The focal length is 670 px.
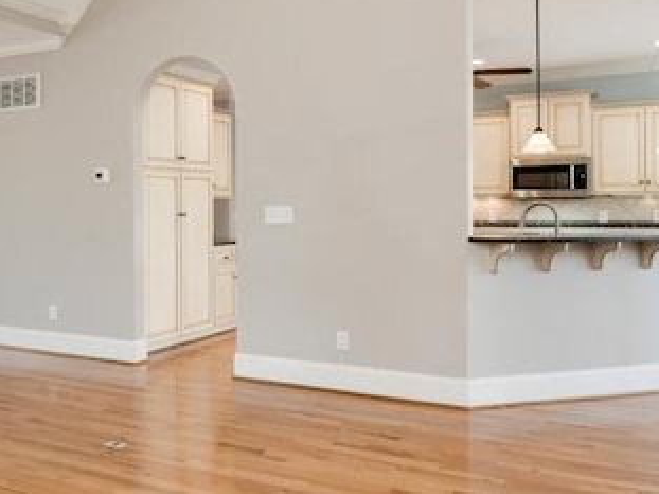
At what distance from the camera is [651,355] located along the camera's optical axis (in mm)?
4691

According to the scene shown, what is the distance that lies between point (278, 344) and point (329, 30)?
7.19 feet

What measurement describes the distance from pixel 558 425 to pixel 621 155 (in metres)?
4.28

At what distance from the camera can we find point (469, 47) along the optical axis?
13.6 feet

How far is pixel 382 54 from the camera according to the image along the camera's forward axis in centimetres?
431

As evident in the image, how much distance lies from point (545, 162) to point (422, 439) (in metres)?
4.82

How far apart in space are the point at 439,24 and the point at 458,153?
31.9 inches

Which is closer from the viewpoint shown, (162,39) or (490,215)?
(162,39)

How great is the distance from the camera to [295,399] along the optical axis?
176 inches

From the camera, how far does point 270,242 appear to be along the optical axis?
15.6ft

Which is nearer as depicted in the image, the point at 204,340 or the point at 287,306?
the point at 287,306

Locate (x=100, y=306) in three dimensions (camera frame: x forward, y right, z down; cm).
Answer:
(549, -191, 49)

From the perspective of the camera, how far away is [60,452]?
3.45 metres

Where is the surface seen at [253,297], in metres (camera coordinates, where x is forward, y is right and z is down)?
(4.83, -0.56, 0.36)

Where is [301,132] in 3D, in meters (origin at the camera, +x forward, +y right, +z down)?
(4.58, -0.20, -0.79)

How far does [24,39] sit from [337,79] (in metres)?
2.93

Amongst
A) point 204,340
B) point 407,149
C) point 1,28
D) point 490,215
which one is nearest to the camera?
point 407,149

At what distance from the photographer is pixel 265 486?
3094 mm

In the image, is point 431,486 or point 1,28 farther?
point 1,28

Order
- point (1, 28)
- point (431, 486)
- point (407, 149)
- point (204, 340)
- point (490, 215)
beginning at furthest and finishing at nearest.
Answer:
point (490, 215), point (204, 340), point (1, 28), point (407, 149), point (431, 486)

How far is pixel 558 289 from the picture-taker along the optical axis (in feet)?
14.6

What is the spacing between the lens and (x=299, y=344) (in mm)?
4720

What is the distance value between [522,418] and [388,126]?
1.93 metres
